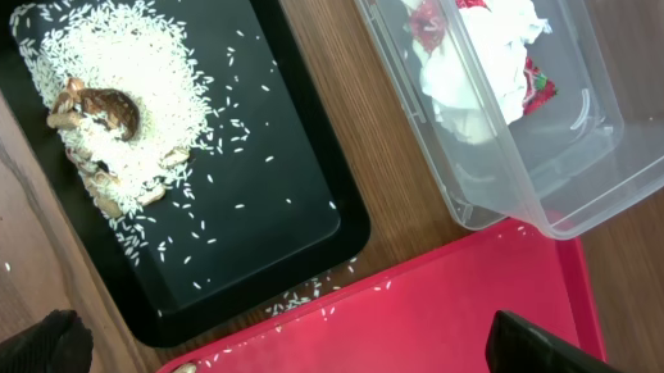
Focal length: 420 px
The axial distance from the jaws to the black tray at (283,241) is 214 millimetres.
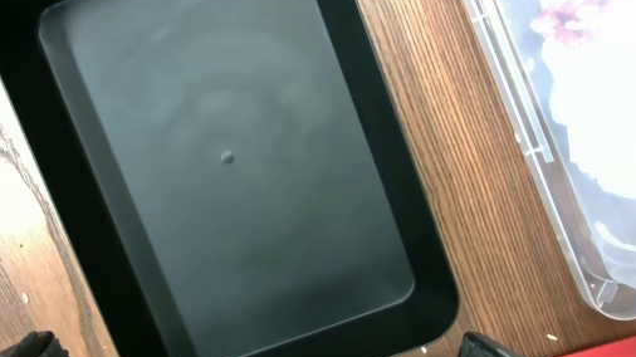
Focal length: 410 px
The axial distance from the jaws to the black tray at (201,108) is 182 millimetres.
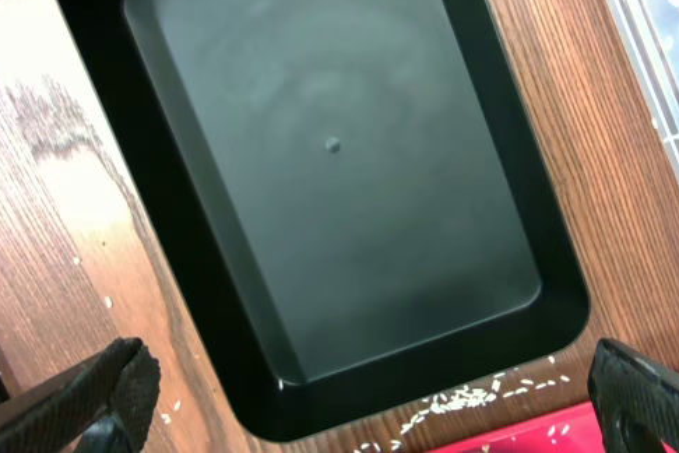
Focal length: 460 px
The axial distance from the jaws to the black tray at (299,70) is 186 millimetres.
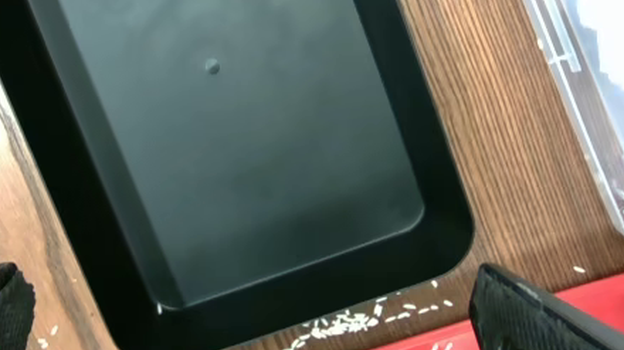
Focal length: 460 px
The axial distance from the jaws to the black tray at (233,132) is 160 millimetres.
